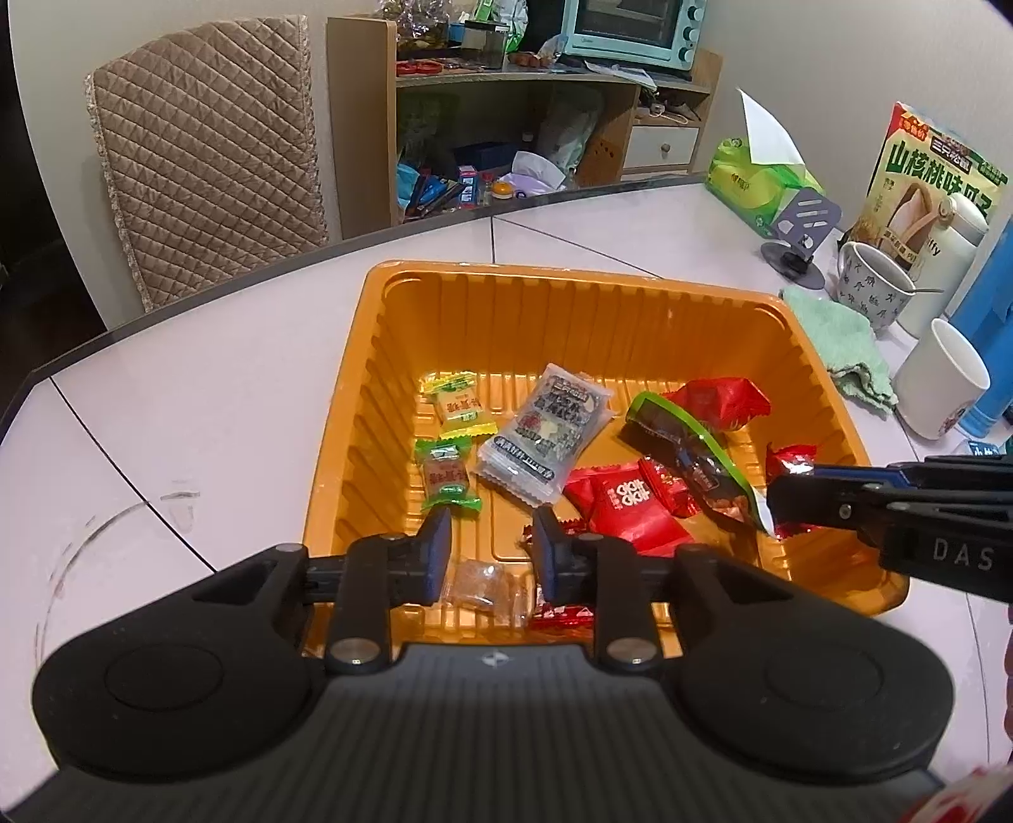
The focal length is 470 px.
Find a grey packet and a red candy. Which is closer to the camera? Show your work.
Grey packet: pixel (548, 431), depth ≈ 24.6 cm
Red candy: pixel (789, 459), depth ≈ 15.9 cm
Depths: 15.9 < 24.6
Answer: red candy
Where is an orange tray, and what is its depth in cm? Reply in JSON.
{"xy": [570, 276], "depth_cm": 26.6}
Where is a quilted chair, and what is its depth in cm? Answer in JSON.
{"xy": [209, 159], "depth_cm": 68.1}
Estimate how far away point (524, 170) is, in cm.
101.1
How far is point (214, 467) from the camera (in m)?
0.24
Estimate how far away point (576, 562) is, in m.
0.10
